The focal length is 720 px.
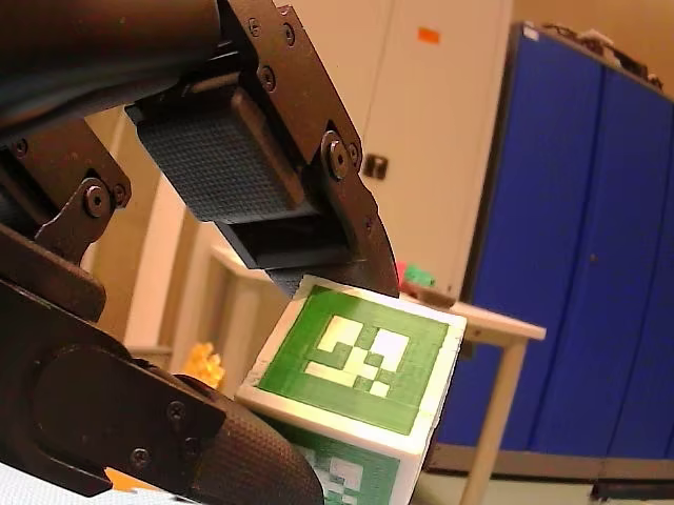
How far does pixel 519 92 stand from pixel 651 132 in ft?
2.460

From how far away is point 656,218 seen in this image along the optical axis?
2.934 metres

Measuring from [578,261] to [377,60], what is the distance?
4.031ft

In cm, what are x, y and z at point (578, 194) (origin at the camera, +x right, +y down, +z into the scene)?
(121.3, -38.7, 284.4)

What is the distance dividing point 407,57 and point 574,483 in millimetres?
2068

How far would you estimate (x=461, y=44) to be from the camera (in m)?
2.615

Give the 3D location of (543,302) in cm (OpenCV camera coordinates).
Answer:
(105.4, 7.8, 290.5)

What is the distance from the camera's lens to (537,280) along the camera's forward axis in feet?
9.449

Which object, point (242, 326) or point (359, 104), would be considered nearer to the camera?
point (242, 326)

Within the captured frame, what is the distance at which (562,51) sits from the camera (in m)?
2.719

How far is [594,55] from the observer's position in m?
2.733

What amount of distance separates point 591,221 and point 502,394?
1365mm

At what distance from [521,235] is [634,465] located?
1.387 metres

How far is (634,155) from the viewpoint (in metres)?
2.850

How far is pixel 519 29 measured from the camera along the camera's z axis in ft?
8.786

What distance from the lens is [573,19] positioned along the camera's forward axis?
2706 millimetres

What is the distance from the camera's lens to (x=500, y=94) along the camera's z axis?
8.948 ft

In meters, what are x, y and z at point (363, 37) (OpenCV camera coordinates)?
(0.254, -0.930, 2.559)

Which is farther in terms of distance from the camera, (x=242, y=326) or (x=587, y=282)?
(x=587, y=282)

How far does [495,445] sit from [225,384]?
2.504ft

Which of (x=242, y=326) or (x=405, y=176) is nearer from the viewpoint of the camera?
(x=242, y=326)
